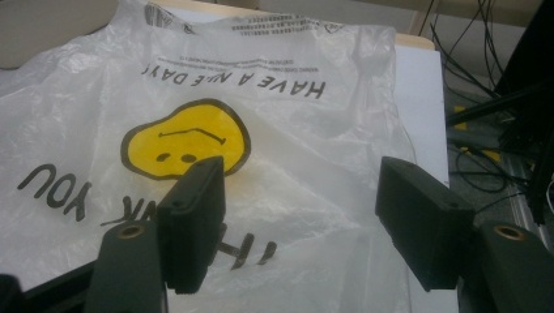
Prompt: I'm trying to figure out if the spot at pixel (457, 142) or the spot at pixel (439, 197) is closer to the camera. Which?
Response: The spot at pixel (439, 197)

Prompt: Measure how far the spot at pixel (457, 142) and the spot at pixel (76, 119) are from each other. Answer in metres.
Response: 1.361 meters

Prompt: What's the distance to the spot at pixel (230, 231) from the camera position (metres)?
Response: 0.205 meters

